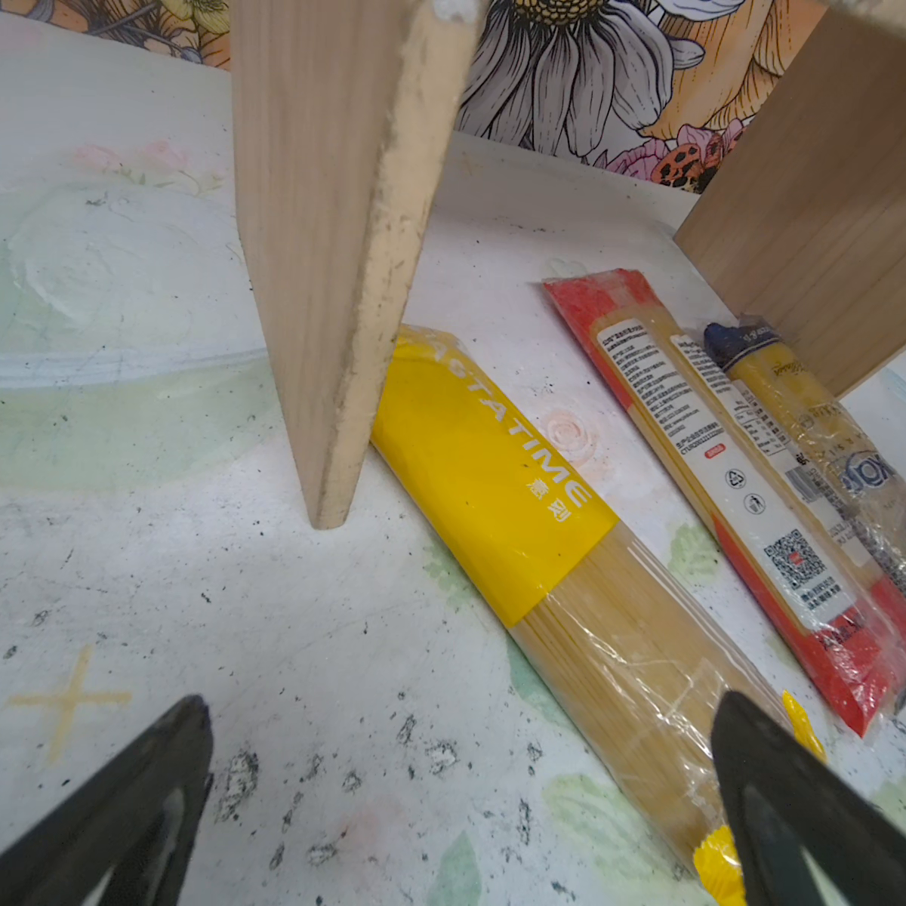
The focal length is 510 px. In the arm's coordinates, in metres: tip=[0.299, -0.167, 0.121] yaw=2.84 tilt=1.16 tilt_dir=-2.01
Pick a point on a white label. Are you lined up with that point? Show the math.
White label: pixel (762, 520)
Where the gripper would land if lowered vertically: (363, 797)
Error right in the image ≈ 0.192 m
Error up in the image ≈ 0.115 m
Image right, in the arm's axes = (cos(yaw), sin(yaw)) = (cos(2.84), sin(2.84)) = (-0.955, 0.297)
Image up, in the arm's axes = (-sin(yaw), cos(yaw)) = (-0.297, -0.955)
Move = error right × image right + error up × image up = 0.192 × (-0.955, 0.297) + 0.115 × (-0.297, -0.955) = (-0.218, -0.053) m
New position = tip + move = (0.299, -0.167) + (-0.218, -0.053) = (0.081, -0.220) m
Length of the move = √((-0.218)² + (-0.053)²) = 0.224 m
Lined up (within 0.02 m)? 0.224 ≥ 0.02, so no
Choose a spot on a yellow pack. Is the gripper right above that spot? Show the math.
Yellow pack: pixel (516, 514)
Where the gripper would land if lowered vertically: (363, 797)
Error right in the image ≈ 0.049 m
Error up in the image ≈ 0.094 m
Image right, in the arm's axes = (cos(yaw), sin(yaw)) = (cos(2.84), sin(2.84)) = (-0.955, 0.297)
Image up, in the arm's axes = (-sin(yaw), cos(yaw)) = (-0.297, -0.955)
Move = error right × image right + error up × image up = 0.049 × (-0.955, 0.297) + 0.094 × (-0.297, -0.955) = (-0.075, -0.075) m
New position = tip + move = (0.299, -0.167) + (-0.075, -0.075) = (0.224, -0.242) m
Length of the move = √((-0.075)² + (-0.075)²) = 0.106 m
Lined up (within 0.02 m)? 0.106 ≥ 0.02, so no
